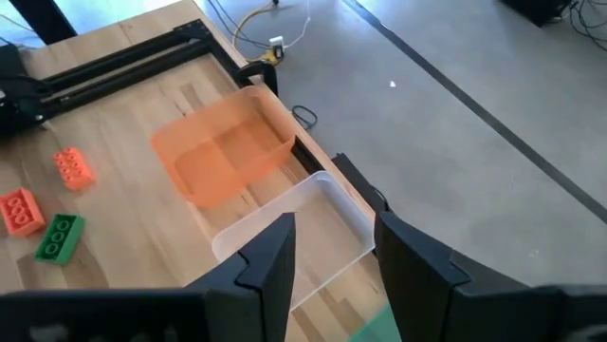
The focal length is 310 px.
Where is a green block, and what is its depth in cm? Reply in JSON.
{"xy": [58, 245], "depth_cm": 40.5}
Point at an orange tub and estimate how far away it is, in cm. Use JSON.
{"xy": [222, 146], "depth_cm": 51.3}
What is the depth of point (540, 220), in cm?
142.5
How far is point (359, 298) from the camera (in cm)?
41.7
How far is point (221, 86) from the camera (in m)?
0.58
